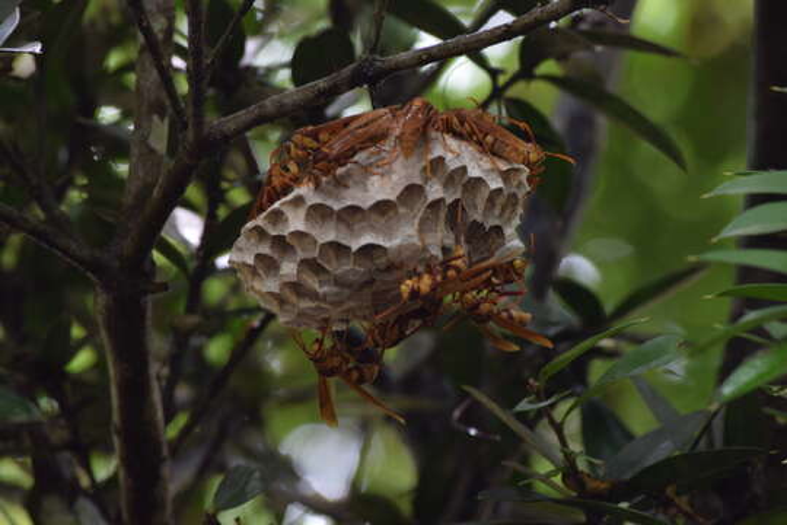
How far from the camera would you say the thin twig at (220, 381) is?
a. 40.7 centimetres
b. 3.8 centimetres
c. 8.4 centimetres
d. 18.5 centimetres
a
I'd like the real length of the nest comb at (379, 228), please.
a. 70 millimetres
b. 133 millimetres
a
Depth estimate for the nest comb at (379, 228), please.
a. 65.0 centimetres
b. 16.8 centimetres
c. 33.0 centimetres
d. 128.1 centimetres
c
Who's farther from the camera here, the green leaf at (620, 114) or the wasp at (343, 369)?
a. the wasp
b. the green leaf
b
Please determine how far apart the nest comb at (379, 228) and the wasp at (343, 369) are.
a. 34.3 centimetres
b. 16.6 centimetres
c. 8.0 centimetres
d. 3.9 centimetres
d
